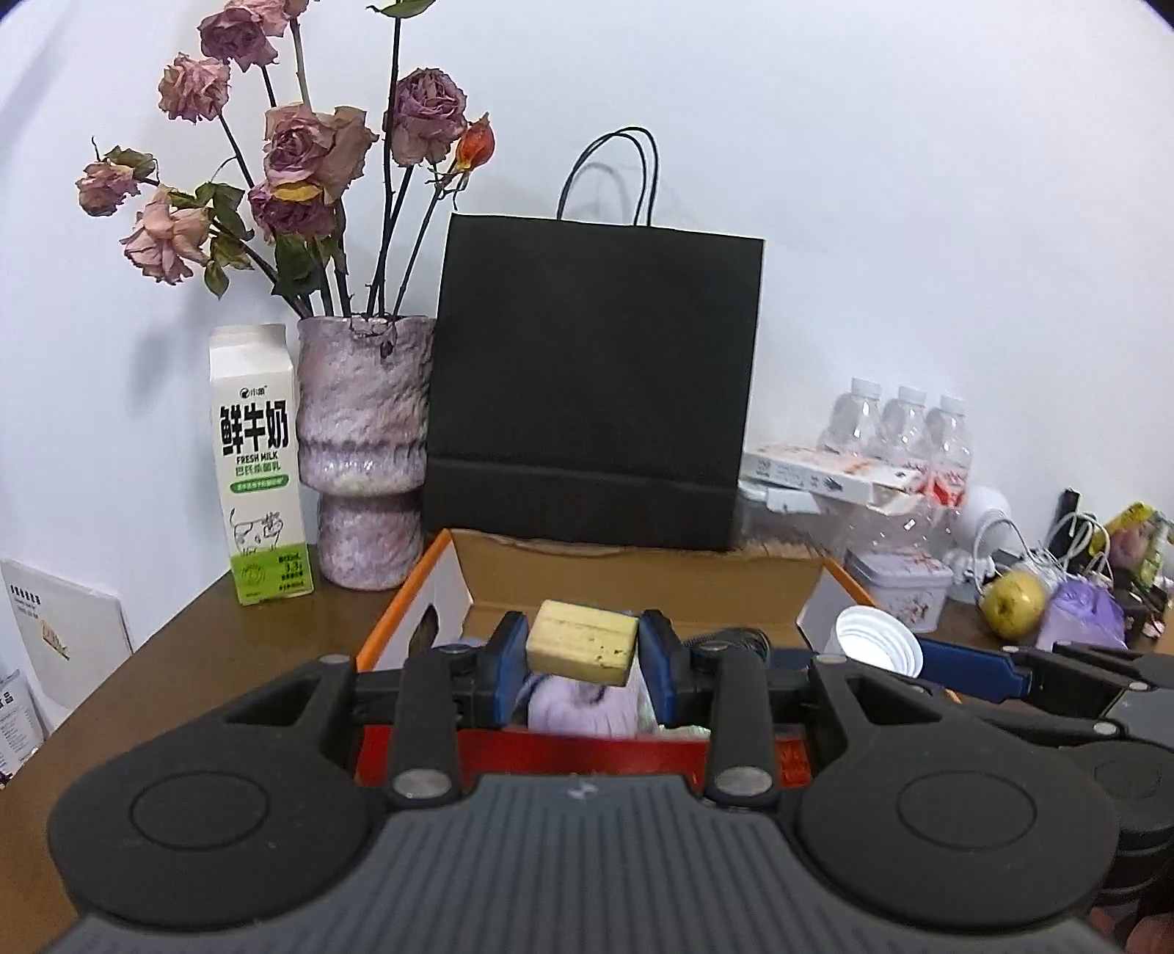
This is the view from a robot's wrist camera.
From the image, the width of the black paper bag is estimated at ten inches.
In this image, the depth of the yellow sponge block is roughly five inches.
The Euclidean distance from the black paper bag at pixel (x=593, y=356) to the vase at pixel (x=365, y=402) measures seven inches.
